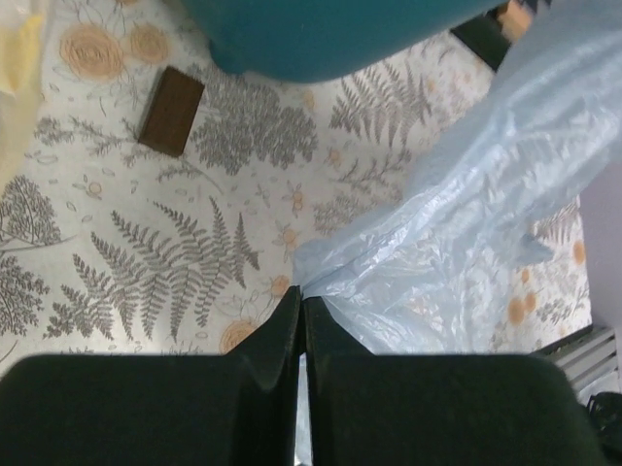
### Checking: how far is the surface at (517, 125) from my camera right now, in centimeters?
18.0 centimeters

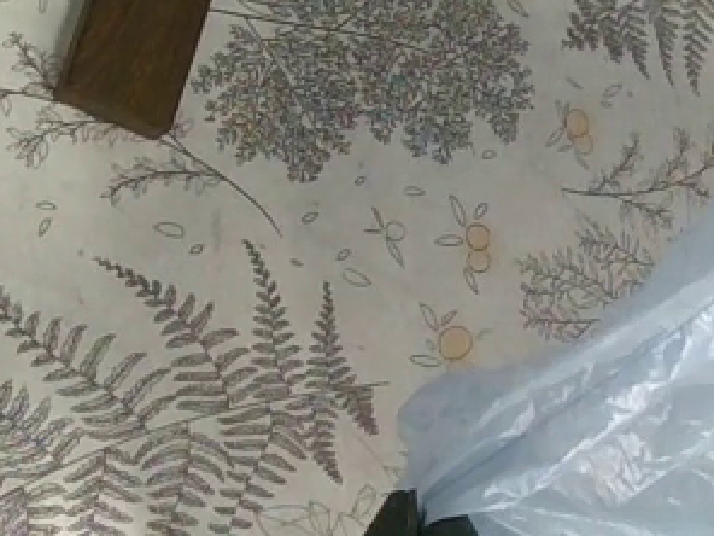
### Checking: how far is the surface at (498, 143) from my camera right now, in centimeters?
35.6 centimeters

